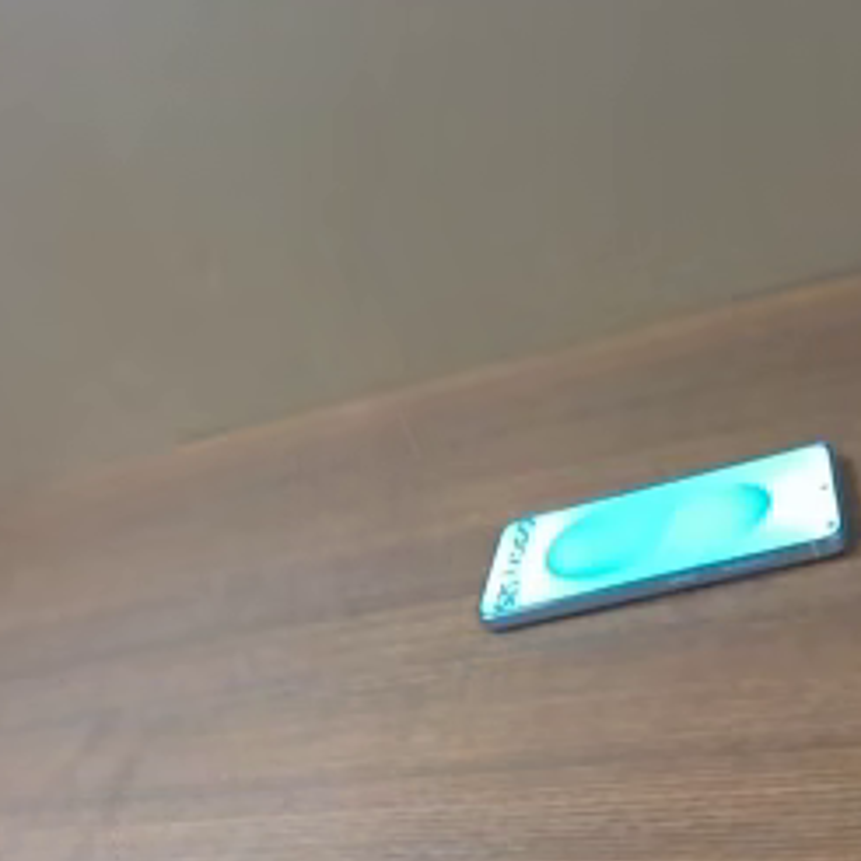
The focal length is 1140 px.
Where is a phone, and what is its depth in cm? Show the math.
Location: (722, 523)
Edge pixels: (489, 583), (839, 495)
Size in the image = sqrt((839 - 489)^2 + (583 - 495)^2) = 361 px
True size ≈ 14.4 cm
Depth = focal length * true size / size in the image = 1140 * 14.4 / 361 = 45.5 cm
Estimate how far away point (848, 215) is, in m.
0.587
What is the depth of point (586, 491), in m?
0.514
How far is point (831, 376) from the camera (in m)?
0.517
